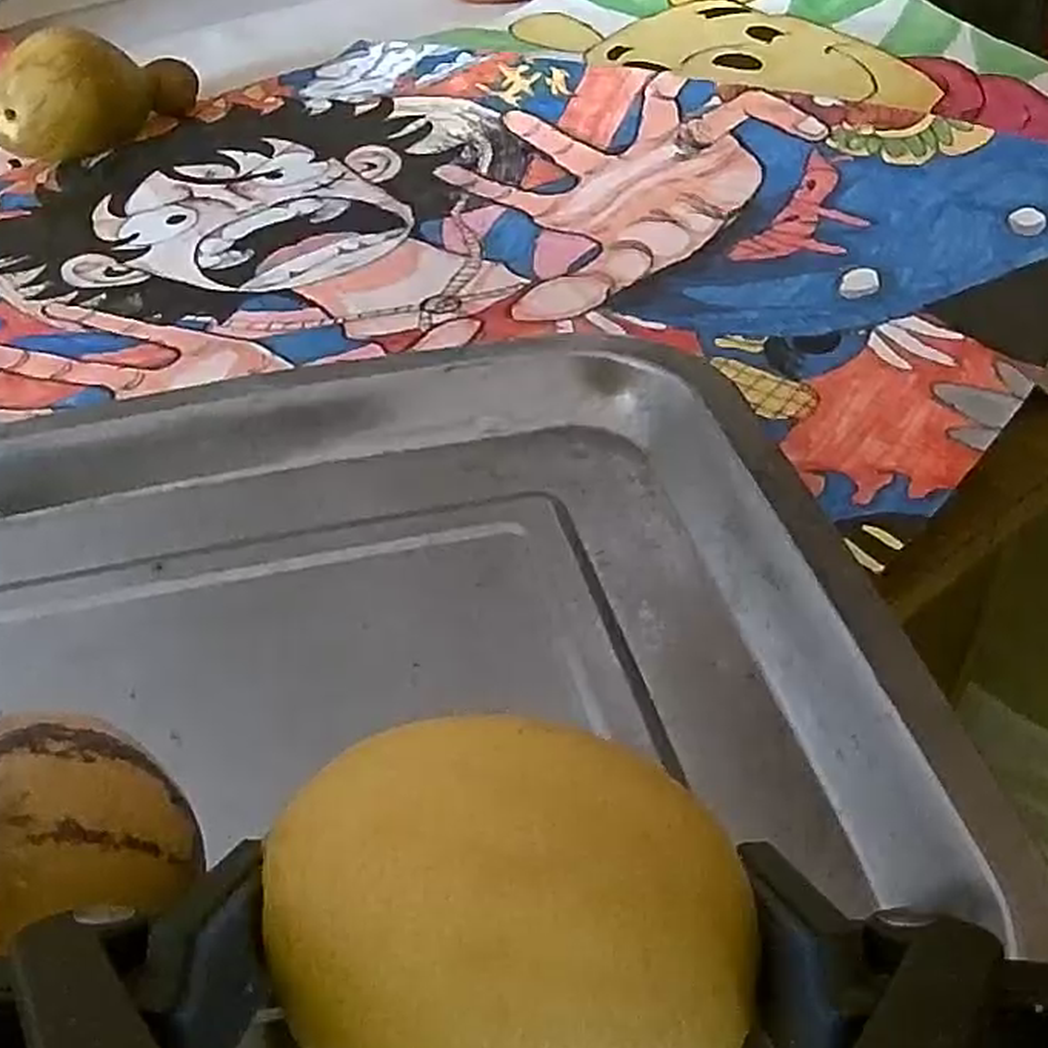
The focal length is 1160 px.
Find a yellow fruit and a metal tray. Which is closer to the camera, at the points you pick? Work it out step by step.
Yellow fruit: at (507, 928), depth ≈ 10.6 cm
Metal tray: at (267, 574), depth ≈ 23.6 cm
Compare the depths: 10.6 < 23.6
Answer: yellow fruit
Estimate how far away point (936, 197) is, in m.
0.300
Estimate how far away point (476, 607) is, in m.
0.225
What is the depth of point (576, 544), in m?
0.237
